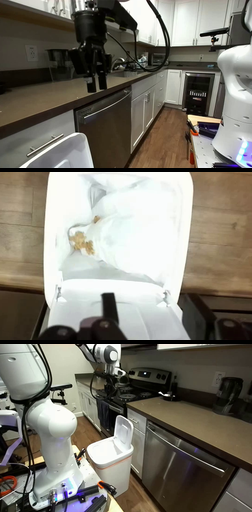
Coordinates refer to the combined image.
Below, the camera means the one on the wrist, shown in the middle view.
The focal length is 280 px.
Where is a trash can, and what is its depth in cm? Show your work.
Pixel: (51, 232)
Edges: (43, 266), (187, 255)
Size in pixels = sqrt((187 - 43)^2 + (266 - 255)^2) = 144 px
Physical size ≈ 32.7 cm
Depth = focal length * physical size / size in pixels = 280 * 32.7 / 144 = 63.6 cm
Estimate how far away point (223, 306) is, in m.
1.21
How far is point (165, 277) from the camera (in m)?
0.68
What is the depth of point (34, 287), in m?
1.22
